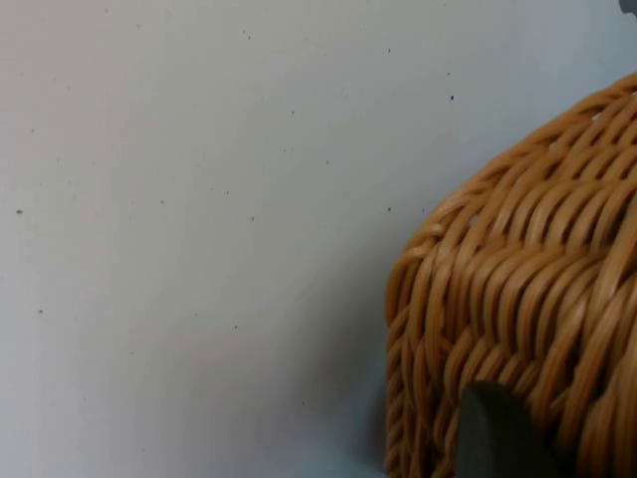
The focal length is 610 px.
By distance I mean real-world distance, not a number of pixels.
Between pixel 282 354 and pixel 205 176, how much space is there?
84 mm

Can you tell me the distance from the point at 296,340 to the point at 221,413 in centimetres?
4.3

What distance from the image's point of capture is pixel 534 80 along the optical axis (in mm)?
379

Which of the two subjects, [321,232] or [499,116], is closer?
[321,232]

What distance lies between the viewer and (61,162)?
0.16 meters

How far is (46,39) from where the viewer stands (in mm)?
152

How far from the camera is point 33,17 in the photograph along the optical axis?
0.15m

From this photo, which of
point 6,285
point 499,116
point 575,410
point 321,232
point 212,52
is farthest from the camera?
point 499,116

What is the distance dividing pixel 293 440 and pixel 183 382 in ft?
0.24

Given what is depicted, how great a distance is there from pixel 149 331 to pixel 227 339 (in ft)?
0.11

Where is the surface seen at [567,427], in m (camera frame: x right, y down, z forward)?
(0.043, 0.031, 0.107)

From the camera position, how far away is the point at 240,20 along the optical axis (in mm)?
196

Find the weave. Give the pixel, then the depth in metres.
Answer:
[528, 319], 0.119 metres

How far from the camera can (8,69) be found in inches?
5.78

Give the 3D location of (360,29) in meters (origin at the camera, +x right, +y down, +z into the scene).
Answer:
(0.015, -0.086, 0.241)

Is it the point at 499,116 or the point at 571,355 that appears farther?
the point at 499,116

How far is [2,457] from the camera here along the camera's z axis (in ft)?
0.54

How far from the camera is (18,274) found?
0.16 m
